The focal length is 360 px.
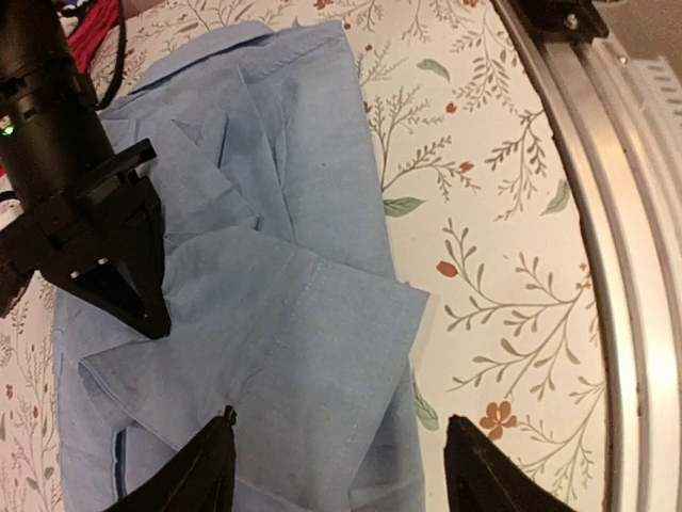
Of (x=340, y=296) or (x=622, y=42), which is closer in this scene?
(x=340, y=296)

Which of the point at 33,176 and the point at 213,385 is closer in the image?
the point at 33,176

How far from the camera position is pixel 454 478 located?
8.2cm

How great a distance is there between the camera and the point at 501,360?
0.157 metres

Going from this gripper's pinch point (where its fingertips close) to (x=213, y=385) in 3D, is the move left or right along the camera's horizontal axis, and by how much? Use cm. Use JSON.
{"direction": "left", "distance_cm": 6.2}

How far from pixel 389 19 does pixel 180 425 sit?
0.310m

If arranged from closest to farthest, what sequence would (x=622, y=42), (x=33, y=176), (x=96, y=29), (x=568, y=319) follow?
(x=33, y=176) < (x=568, y=319) < (x=622, y=42) < (x=96, y=29)

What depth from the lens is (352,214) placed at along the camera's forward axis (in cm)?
19.0

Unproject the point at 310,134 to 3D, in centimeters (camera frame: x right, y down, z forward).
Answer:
(-1.6, -6.9, 20.8)

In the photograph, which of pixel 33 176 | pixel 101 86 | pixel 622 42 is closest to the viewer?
pixel 33 176

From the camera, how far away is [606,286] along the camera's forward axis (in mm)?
152

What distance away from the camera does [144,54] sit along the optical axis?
0.330 meters

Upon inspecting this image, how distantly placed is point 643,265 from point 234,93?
0.928 ft

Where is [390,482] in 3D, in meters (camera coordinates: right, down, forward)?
(0.025, 0.111, 0.149)

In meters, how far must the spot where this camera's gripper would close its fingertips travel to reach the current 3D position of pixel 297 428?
0.064

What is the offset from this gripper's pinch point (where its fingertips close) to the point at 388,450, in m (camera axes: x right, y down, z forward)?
(0.023, 0.041, 0.057)

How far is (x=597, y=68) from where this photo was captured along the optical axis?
189 millimetres

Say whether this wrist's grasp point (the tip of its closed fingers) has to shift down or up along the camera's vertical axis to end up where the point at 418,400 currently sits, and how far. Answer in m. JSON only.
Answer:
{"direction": "down", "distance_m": 0.020}

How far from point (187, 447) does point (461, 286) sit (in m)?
0.143

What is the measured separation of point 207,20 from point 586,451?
1.540ft

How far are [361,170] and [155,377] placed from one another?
0.161 meters

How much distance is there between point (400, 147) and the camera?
8.15 inches

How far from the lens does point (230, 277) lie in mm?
184

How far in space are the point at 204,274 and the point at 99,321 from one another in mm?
99

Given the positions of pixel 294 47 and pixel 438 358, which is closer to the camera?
pixel 438 358

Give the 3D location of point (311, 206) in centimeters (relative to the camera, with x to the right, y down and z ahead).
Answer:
(-1.4, -2.4, 19.5)

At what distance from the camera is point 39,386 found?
0.742ft
